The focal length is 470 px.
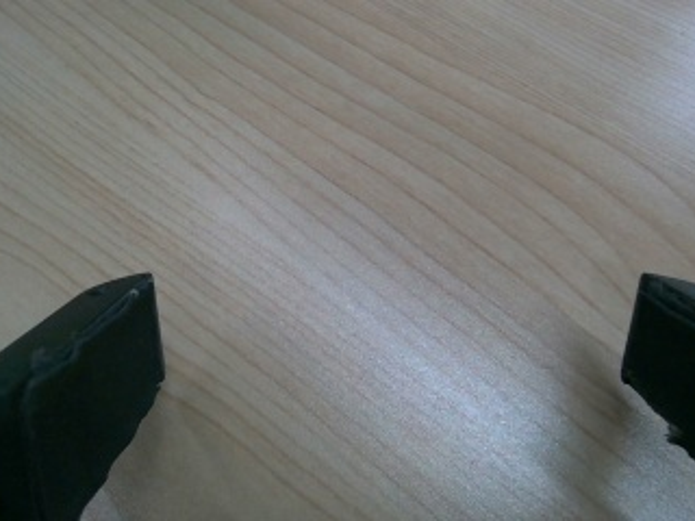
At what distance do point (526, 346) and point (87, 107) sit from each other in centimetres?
13.9

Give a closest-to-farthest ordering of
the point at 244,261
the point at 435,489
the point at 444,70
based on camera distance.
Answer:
the point at 435,489 < the point at 244,261 < the point at 444,70

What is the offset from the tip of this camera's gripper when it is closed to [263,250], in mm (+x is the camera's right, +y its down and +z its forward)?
(-30, -9, 5)

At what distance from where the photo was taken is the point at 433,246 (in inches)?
4.62

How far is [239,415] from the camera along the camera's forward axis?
3.94 inches

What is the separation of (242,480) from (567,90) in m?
0.137

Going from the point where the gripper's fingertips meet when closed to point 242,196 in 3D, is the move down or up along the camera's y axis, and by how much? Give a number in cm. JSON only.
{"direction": "up", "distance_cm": 2.3}

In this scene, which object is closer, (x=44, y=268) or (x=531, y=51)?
(x=44, y=268)

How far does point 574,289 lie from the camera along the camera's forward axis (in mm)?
111

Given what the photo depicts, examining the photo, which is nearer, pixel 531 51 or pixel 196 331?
pixel 196 331

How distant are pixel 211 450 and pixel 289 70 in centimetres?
11.0

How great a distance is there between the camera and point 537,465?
0.310 feet

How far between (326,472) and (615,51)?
150 millimetres

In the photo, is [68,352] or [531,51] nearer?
[68,352]

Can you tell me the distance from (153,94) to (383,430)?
0.385ft

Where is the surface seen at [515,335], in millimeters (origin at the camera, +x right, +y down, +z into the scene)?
(38, 17, 107)

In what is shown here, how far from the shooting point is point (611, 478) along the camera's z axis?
3.66 inches

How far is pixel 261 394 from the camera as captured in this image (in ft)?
0.334

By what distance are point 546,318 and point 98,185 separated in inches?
4.71

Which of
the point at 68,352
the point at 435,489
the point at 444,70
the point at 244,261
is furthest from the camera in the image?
the point at 444,70

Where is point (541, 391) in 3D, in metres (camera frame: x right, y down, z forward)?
(0.042, 0.028, 0.101)

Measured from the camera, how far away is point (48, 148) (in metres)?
0.134

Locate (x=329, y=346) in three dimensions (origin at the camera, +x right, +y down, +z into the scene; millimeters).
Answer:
(-4, 19, 106)

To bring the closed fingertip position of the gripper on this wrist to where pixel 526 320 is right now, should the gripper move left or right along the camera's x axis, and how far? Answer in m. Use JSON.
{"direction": "right", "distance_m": 0.032}

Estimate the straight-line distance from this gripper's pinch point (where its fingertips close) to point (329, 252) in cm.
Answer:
1.7

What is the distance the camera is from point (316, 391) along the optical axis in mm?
102

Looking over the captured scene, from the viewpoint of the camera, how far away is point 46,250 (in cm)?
11.9
